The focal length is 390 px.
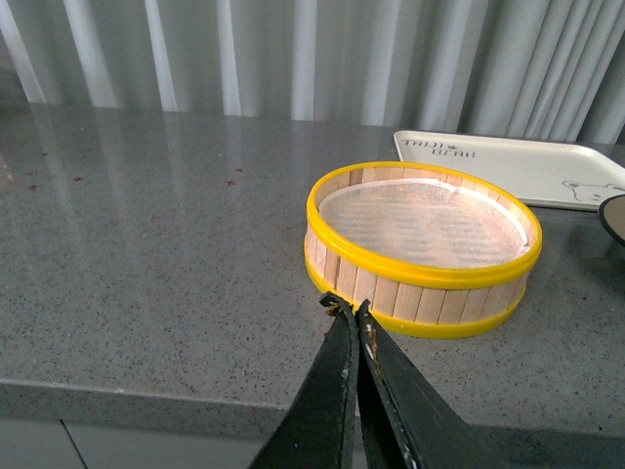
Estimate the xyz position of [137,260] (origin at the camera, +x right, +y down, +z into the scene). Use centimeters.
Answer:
(-17.3, 1.9, 38.3)

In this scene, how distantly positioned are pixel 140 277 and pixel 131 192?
0.615 ft

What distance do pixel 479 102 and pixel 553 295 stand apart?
21.80 inches

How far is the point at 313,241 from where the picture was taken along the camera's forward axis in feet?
1.14

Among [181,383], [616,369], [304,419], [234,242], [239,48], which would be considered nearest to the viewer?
[304,419]

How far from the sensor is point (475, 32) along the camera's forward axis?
2.288 feet

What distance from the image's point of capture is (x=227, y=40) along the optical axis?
28.88 inches

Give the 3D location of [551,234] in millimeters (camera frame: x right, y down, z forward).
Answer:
(291, -7, 471)

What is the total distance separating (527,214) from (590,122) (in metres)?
0.62

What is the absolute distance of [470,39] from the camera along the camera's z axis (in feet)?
2.30

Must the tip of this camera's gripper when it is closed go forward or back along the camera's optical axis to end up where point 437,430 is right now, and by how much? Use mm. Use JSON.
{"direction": "back", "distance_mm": 41}

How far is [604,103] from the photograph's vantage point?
2.565 ft

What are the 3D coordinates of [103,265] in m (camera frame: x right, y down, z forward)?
(-0.202, 0.023, 0.375)

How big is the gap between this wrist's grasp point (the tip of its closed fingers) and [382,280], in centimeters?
20.4

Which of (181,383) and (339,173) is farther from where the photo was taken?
(339,173)

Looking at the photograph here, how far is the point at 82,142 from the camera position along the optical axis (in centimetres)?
65.7

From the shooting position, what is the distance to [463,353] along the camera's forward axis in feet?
1.00

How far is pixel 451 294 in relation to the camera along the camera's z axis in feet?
0.96

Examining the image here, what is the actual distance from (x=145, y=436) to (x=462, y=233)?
340 millimetres

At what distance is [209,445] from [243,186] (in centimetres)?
34.0

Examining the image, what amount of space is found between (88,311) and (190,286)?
8.4 centimetres

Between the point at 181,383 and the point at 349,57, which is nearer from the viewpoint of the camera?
the point at 181,383

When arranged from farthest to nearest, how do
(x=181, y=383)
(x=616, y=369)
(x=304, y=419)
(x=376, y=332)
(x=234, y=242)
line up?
(x=234, y=242), (x=616, y=369), (x=181, y=383), (x=376, y=332), (x=304, y=419)

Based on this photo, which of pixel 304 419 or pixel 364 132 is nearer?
pixel 304 419

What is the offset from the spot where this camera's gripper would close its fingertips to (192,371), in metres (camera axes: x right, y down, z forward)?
(-0.094, 0.072, 0.176)

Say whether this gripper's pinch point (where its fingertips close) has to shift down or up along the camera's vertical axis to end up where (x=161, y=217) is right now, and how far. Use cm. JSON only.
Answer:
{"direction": "up", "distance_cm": 4.9}

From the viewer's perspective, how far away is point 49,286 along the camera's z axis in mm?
346
